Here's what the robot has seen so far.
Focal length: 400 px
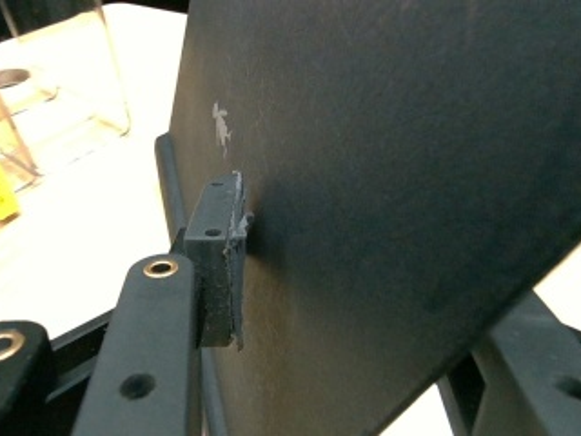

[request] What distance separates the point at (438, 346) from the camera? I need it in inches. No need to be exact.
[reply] 2 inches
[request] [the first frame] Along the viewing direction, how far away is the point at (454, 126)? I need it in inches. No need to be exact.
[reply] 2 inches
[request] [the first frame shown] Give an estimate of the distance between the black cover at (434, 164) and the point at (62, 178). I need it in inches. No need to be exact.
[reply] 11 inches
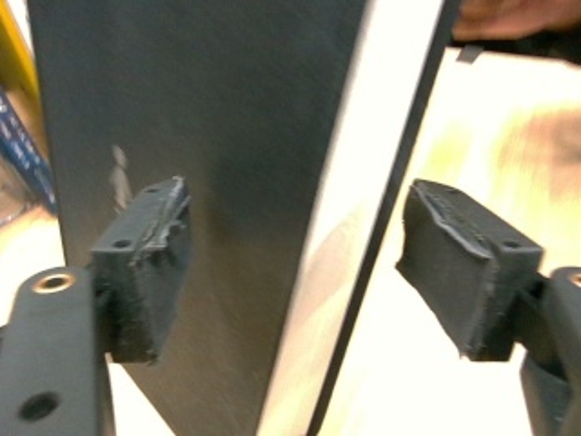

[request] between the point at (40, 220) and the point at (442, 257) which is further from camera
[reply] the point at (40, 220)
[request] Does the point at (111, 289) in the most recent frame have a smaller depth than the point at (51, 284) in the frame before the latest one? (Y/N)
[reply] Y
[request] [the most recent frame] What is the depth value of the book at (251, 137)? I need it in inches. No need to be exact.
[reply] 4 inches
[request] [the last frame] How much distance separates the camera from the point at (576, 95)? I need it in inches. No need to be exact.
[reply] 15 inches
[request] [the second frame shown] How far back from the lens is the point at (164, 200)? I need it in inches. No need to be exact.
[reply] 3 inches
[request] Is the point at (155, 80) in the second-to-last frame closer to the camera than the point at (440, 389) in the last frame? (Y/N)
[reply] N
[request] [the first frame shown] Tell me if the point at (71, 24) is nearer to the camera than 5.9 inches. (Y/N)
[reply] N
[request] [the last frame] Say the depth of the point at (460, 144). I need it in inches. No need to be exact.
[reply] 13 inches
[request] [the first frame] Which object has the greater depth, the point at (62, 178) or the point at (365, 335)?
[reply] the point at (62, 178)
